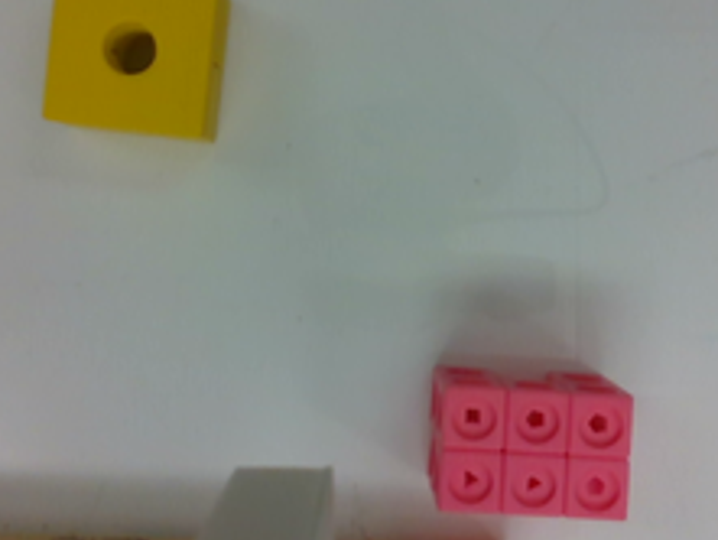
Input: What's the depth of point 563,21 in this frame? Answer in cm. Format: JSON
Output: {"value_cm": 34.0}
Input: Give me the depth of point 592,118. Answer in cm. Format: JSON
Output: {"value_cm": 34.2}
Input: How far does the camera sit from point 661,245? Answer in cm. Format: JSON
Output: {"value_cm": 34.5}
Input: I want to know how far point 229,135 is from the camera. Answer in cm. Format: JSON
Output: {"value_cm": 34.2}
Input: Could you estimate how far point 346,102 is from the camera? Answer in cm. Format: JSON
Output: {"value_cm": 34.1}
Input: Camera distance of point 112,336? Answer in cm. Format: JSON
Output: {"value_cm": 34.6}
Input: How much distance separates the camera from point 248,138? Answer in cm. Format: JSON
Output: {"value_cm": 34.2}
